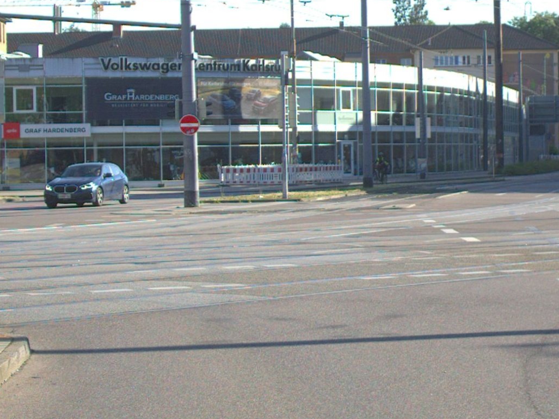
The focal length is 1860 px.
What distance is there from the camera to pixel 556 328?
676 inches

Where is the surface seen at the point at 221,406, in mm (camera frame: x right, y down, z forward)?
(-373, 1250, 11896)

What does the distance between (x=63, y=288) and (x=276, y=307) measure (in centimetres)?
397

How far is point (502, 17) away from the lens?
5988 cm

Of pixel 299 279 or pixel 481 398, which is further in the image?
pixel 299 279

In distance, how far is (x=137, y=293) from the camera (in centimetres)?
2097

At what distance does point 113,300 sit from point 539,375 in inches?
290

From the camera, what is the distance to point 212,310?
1866cm

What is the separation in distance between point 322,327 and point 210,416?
19.1ft

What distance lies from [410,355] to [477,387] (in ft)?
6.51

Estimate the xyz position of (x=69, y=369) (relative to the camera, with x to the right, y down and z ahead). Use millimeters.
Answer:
(-1539, 1160, 13672)

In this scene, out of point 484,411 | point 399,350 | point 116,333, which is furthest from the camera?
point 116,333

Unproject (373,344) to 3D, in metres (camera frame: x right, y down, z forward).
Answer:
(0.79, 1.13, 15.72)

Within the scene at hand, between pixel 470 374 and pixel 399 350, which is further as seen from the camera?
pixel 399 350

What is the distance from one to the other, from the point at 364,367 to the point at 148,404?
2674 millimetres

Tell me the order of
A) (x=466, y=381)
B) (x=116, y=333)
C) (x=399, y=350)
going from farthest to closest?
(x=116, y=333) > (x=399, y=350) > (x=466, y=381)

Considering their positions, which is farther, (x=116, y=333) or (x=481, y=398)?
(x=116, y=333)

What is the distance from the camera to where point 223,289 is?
21.5m

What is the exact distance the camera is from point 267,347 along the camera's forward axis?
15.5 metres

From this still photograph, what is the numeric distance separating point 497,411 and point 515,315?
257 inches

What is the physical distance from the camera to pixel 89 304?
63.6 feet

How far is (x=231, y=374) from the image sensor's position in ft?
44.6

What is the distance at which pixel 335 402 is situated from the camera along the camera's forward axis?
40.4 ft
